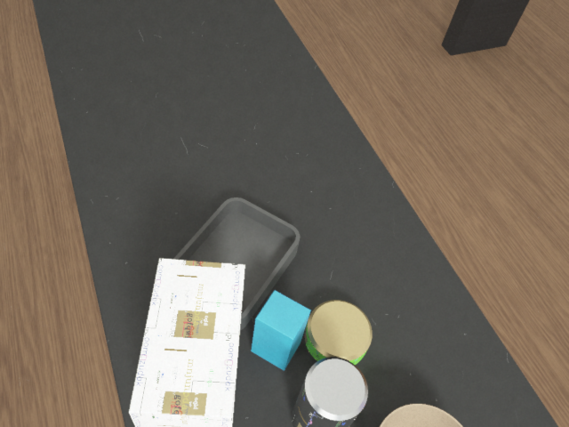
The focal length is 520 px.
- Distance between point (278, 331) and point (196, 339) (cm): 14.6
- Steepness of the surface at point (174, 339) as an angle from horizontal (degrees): 0
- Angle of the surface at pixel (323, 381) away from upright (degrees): 90
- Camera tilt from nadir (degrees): 37
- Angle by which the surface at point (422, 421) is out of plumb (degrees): 7
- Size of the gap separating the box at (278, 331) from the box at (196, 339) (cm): 1.8
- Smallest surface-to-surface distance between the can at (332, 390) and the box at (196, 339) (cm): 7.2
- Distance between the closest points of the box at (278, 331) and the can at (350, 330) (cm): 0.6
